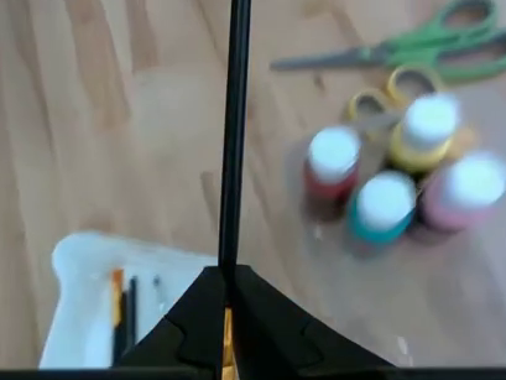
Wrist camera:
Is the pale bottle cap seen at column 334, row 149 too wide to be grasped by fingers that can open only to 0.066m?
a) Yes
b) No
b)
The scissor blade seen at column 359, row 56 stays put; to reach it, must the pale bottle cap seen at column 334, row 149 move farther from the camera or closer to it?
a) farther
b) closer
a)
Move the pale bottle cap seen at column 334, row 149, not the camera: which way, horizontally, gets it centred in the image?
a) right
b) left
b)
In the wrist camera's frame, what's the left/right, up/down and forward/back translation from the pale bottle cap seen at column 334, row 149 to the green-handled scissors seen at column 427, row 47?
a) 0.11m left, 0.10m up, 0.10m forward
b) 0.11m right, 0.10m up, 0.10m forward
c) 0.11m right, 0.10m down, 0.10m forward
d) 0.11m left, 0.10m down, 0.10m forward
b)
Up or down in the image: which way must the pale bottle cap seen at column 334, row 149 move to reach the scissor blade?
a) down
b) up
b)
